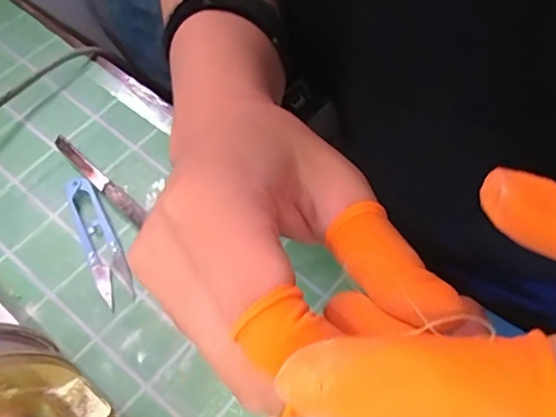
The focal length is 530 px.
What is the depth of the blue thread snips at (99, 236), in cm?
36.8
